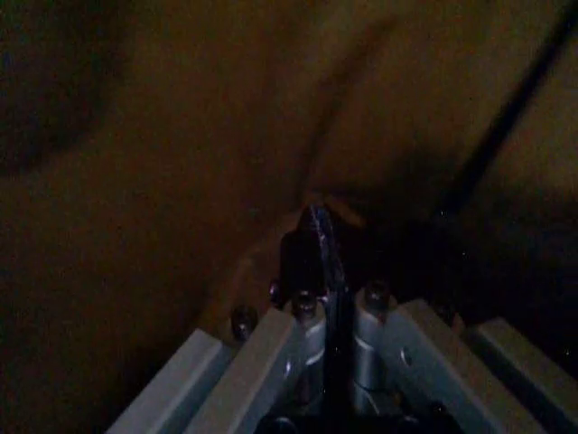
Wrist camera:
Q1. Less than 6 cm between the lens and the spot at column 327, row 239?
A1. no

Q2. Estimate depth: the spot at column 342, row 238.
A2. 11.9 cm

Q3. What distance separates the spot at column 317, row 241 from the camera?
A3. 11.7 cm

Q4. Please give distance of the spot at column 342, row 238 from the spot at column 317, row 241.
A4. 1.1 cm

